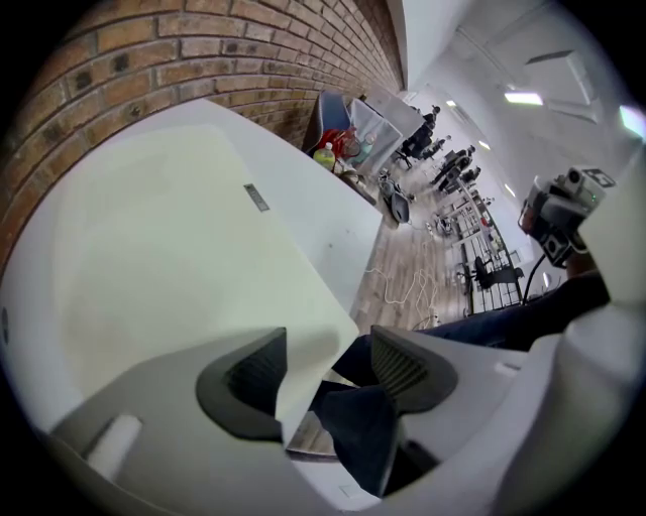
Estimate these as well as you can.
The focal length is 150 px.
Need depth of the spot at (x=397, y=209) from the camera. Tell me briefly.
The spot at (x=397, y=209) is at a depth of 1.80 m.
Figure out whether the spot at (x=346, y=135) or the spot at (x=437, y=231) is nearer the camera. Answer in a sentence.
Comparing the spot at (x=437, y=231) and the spot at (x=346, y=135), the smaller distance from the camera belongs to the spot at (x=346, y=135).
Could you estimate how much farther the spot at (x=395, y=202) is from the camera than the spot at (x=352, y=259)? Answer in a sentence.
The distance from the camera to the spot at (x=395, y=202) exceeds that to the spot at (x=352, y=259) by 1.54 m.
